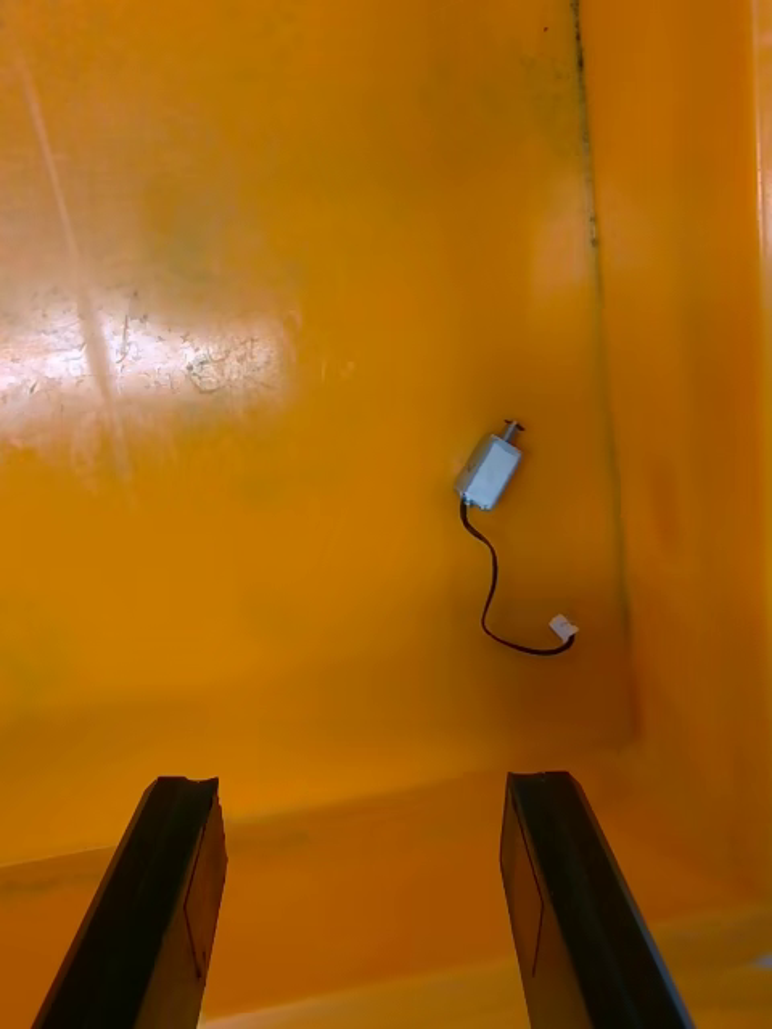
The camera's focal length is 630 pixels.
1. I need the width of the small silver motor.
0.014 metres.
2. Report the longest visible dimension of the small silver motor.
0.029 metres.
